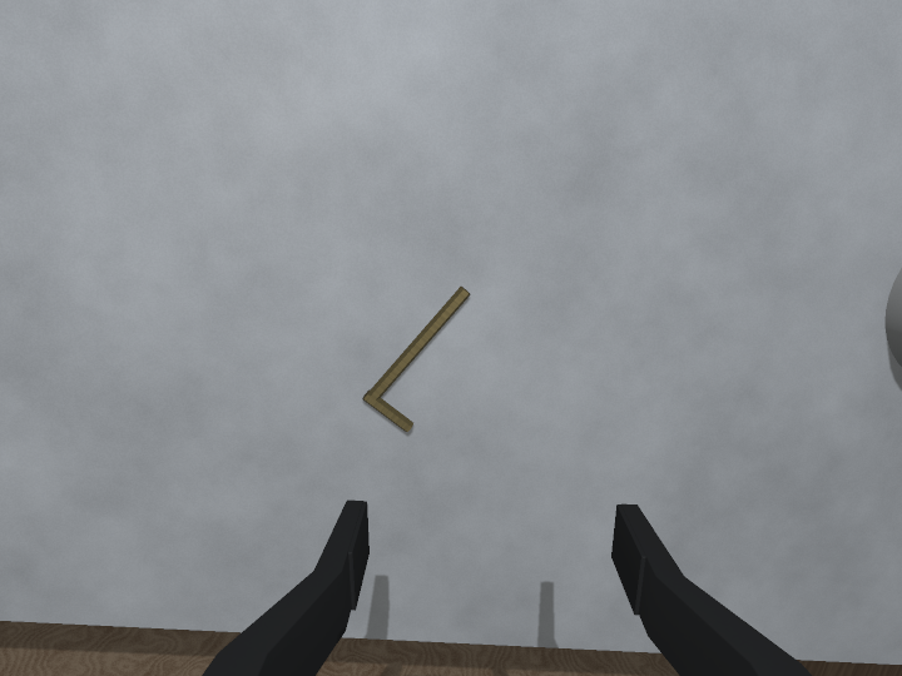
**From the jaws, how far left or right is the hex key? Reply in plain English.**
3.3 centimetres to the left, approximately.

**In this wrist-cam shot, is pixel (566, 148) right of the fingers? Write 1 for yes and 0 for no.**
1

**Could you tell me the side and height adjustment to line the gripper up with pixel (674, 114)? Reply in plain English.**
Approximately 8.6 centimetres to the right and 12.7 centimetres up.

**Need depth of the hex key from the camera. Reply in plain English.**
The camera is 25.2 centimetres from the hex key.

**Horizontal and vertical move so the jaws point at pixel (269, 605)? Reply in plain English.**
You'd go 10.9 centimetres to the left and 11.7 centimetres down.

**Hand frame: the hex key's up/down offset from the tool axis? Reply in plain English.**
Looks like 2.0 centimetres up.

